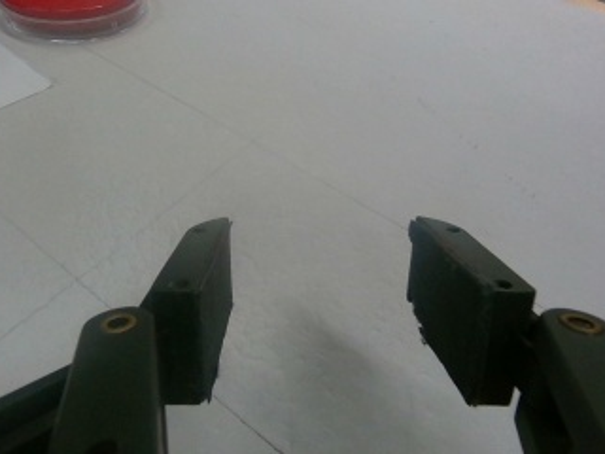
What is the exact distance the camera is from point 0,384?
0.109 m

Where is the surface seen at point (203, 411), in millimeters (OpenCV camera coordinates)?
(-27, 51, 112)

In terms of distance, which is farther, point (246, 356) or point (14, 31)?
point (14, 31)

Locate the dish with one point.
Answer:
(67, 14)

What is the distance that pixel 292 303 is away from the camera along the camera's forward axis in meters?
0.137

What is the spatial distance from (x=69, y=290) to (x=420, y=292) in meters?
0.108

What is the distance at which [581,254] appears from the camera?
0.167 m

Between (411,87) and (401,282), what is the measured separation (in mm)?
127

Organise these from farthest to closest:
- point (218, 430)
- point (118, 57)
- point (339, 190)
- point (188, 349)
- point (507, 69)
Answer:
point (507, 69)
point (118, 57)
point (339, 190)
point (218, 430)
point (188, 349)

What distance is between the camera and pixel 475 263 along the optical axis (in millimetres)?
77

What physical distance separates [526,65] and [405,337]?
0.694 ft

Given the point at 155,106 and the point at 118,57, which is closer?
the point at 155,106

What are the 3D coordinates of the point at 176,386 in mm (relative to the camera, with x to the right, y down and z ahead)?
(-22, 28, 72)

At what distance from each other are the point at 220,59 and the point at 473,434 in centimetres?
20.5

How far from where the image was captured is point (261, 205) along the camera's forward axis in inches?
6.35

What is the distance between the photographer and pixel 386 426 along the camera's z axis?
0.383 ft

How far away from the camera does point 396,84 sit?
0.746ft

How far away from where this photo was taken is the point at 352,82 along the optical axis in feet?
0.733
